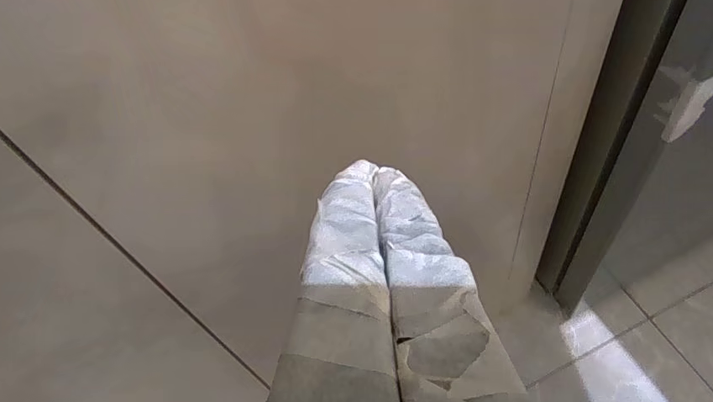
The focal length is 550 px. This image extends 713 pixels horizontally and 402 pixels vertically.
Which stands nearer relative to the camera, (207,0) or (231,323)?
(207,0)

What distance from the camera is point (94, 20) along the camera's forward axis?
31.2cm

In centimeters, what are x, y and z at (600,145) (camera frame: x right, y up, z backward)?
(31.8, 7.2, -73.7)

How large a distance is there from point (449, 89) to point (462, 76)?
0.052 feet

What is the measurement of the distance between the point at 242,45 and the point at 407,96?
0.581ft

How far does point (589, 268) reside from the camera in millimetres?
938

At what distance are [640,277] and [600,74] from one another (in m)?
0.61

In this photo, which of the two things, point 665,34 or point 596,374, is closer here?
point 665,34

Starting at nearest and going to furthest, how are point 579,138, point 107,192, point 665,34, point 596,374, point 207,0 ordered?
point 207,0, point 107,192, point 665,34, point 579,138, point 596,374

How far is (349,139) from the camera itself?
509 mm

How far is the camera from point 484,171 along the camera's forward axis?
0.67 m

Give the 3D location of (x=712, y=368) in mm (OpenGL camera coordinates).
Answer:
(670, -317, -1061)

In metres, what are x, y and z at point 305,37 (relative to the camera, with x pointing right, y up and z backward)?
(-0.038, 0.118, -0.397)

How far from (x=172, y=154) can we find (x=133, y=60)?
0.303ft

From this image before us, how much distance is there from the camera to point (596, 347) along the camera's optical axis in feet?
3.60

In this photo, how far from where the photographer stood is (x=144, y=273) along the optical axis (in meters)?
0.52

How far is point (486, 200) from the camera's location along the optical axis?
28.99 inches

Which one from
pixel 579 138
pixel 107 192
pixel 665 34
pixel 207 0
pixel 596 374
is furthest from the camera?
pixel 596 374

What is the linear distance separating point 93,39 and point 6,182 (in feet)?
0.42

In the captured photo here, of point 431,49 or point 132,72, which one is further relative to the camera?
point 431,49

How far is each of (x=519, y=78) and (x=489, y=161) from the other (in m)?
0.12

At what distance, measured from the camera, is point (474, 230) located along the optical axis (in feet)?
2.61

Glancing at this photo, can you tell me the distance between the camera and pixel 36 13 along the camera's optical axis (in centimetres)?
29.3
